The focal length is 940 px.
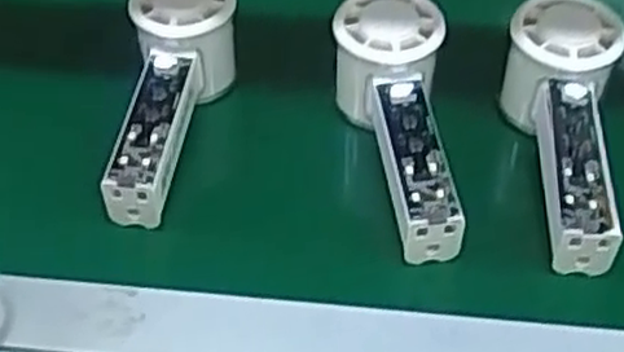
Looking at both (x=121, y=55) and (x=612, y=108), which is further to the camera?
(x=612, y=108)

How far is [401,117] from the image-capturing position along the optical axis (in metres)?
0.470

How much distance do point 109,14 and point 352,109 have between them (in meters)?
0.162

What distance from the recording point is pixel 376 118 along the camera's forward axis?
50.3 cm

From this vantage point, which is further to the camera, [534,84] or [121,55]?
[121,55]

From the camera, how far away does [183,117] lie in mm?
490

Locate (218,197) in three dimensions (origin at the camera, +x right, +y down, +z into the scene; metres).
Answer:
(-0.064, 0.015, 0.639)

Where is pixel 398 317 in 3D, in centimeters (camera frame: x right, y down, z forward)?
(3.8, 6.3, 41.7)

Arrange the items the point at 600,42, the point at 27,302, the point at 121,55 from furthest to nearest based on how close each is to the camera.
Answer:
the point at 121,55, the point at 600,42, the point at 27,302

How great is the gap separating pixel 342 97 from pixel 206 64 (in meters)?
0.078

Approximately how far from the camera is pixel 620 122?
2.636ft

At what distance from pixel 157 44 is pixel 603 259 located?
0.250 m

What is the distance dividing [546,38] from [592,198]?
95 mm

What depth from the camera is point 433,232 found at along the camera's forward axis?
17.01 inches

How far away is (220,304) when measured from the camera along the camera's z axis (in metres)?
0.424

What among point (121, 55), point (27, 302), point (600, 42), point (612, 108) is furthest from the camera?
point (612, 108)

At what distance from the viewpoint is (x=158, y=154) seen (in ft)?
1.504

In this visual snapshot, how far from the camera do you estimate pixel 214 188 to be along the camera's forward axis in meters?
0.638

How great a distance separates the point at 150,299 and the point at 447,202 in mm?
143

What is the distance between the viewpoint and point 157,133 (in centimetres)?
46.4

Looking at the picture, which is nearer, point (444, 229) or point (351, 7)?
point (444, 229)

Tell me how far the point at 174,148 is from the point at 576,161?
0.197 meters

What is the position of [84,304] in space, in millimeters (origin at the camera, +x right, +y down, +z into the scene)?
(-104, 59, 426)
